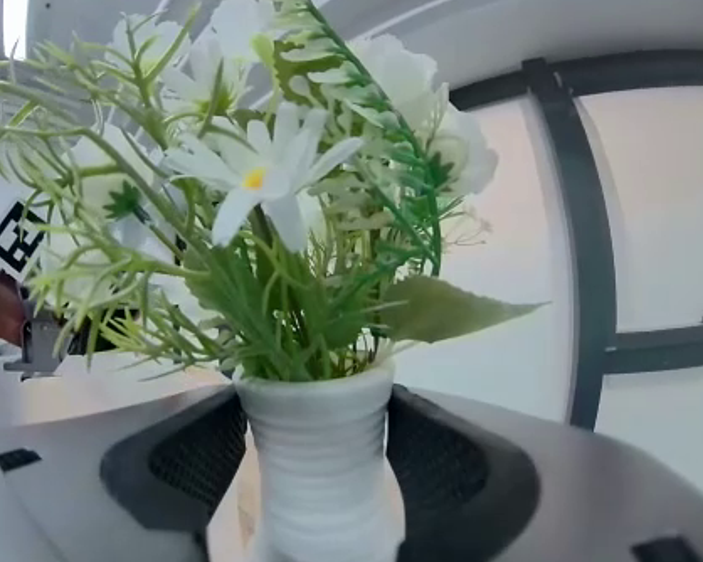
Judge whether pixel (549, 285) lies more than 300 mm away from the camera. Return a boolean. true
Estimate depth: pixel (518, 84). Approximately 636 mm.
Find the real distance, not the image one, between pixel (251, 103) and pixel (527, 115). I get 1121 mm.
